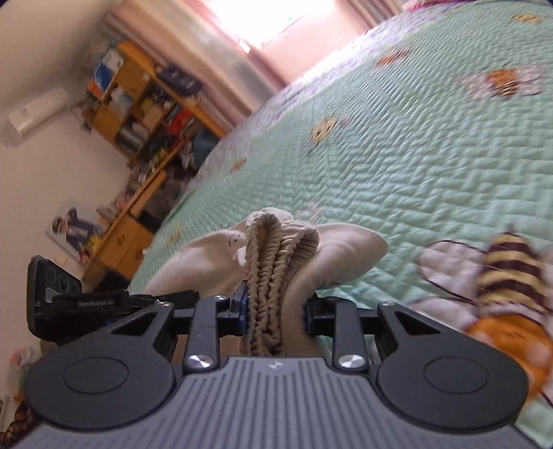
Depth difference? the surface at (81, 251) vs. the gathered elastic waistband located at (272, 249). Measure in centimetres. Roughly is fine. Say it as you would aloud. one hundred fifty-five centimetres
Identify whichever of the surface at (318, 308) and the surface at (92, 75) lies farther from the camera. the surface at (92, 75)
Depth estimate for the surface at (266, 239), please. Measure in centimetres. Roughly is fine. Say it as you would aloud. thirteen centimetres
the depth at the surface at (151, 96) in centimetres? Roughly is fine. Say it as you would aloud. two hundred fifteen centimetres
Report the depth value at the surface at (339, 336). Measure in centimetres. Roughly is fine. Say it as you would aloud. seven centimetres
